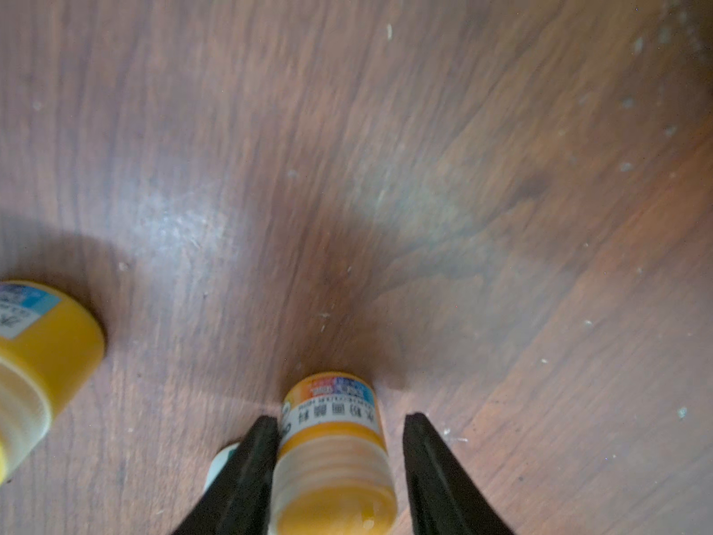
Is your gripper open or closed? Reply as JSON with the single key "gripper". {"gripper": "open"}
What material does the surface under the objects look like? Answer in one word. Wood
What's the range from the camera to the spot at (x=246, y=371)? Approximately 10 cm.
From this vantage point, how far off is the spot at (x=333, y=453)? Approximately 8 cm.
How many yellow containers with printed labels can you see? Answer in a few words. Two yellow containers
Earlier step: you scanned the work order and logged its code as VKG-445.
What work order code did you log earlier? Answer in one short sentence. The work order code I logged was VKG-445.
